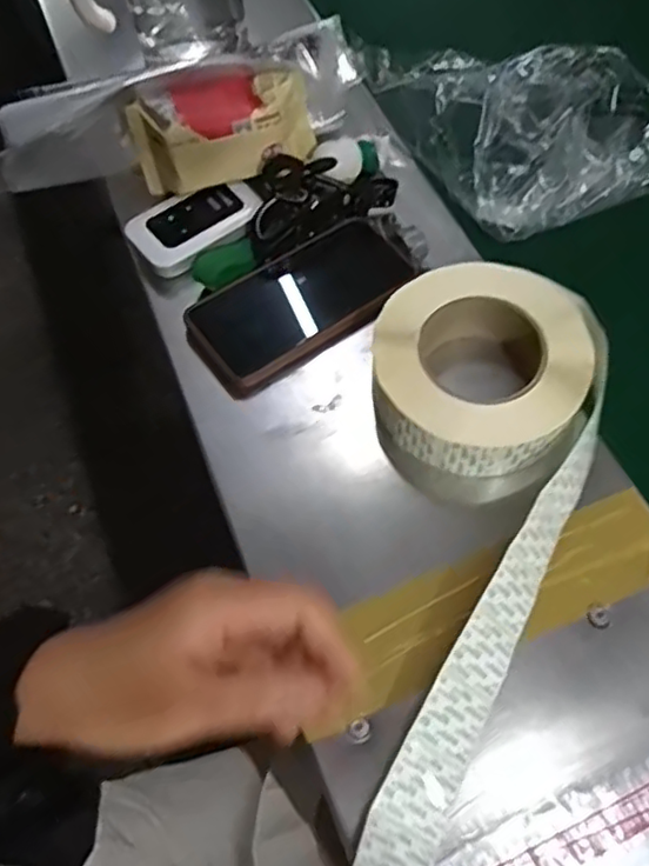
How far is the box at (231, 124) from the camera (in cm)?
54.0
